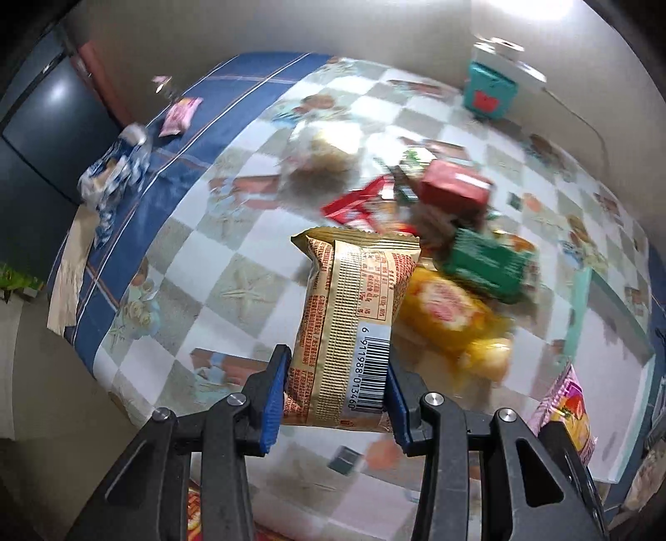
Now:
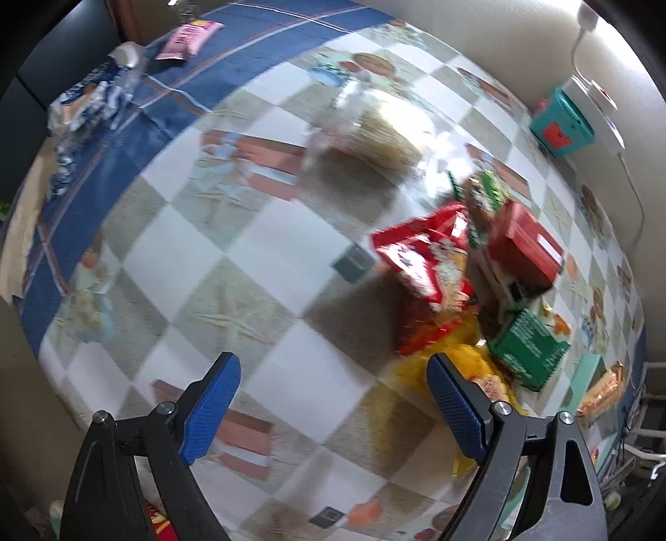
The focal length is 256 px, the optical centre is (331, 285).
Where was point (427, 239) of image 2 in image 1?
[363, 202]
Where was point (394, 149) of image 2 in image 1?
[333, 156]
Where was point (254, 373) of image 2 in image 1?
[265, 326]
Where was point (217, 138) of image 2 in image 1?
[220, 183]
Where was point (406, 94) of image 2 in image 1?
[345, 117]
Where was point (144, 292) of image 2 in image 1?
[183, 289]
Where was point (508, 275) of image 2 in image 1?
[446, 214]
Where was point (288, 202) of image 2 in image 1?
[274, 211]
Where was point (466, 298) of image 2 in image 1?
[407, 234]
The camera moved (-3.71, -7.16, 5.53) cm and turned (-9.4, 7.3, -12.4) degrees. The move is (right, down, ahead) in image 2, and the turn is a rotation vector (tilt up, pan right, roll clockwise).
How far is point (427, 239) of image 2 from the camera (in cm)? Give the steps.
Same point in image 1: (363, 202)
Lens distortion: small
Without the rotation = (363, 202) rotated by (9.4, -7.3, 12.4) degrees = (354, 160)
Shift in y = 160 - 239 = -79 px
Pixels from centre = 160 - 285 = -125 px
Depth = (focal length * move down - pixels from centre * move ahead) / shift = (256 * (-7.16) - (-125) * 5.53) / (-79) = (-1832.96 - (-691.25)) / (-79) = -1141.71 / (-79) = 14.5 cm
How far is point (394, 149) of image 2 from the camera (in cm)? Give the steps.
Same point in image 1: (333, 156)
Lens distortion: too large to triangulate
Estimated depth: about 15.0 cm
